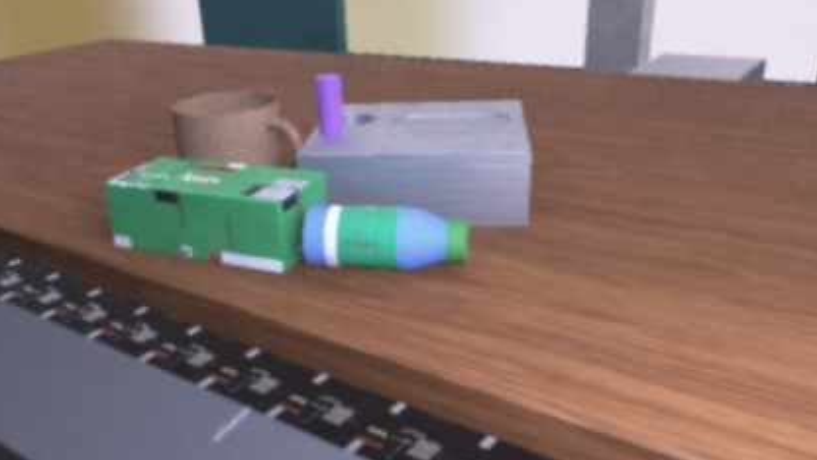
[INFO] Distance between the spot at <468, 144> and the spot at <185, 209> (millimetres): 223
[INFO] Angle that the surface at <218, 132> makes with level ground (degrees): 89
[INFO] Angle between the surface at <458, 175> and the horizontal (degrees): 90
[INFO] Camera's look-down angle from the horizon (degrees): 22
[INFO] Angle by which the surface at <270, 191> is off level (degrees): 1
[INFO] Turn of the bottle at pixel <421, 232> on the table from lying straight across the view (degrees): 9
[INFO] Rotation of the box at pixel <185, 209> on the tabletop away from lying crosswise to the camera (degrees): 22
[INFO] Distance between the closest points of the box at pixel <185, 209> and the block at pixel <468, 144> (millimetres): 15
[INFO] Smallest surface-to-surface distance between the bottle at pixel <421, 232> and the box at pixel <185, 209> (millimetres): 8
